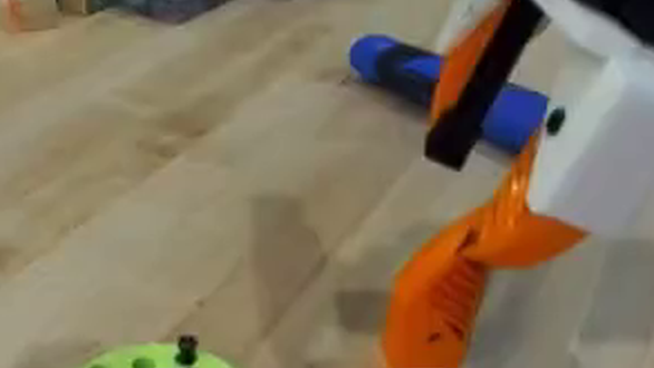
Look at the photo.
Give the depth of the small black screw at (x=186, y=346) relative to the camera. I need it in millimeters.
approx. 358 millimeters
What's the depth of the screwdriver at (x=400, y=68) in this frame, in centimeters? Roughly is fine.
approx. 64 centimeters
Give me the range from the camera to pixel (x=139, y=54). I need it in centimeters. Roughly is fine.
approx. 68 centimeters
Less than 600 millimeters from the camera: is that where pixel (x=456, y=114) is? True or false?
true
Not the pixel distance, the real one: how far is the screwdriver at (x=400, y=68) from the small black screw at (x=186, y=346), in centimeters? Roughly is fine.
approx. 35 centimeters
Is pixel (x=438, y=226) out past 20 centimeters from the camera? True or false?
true
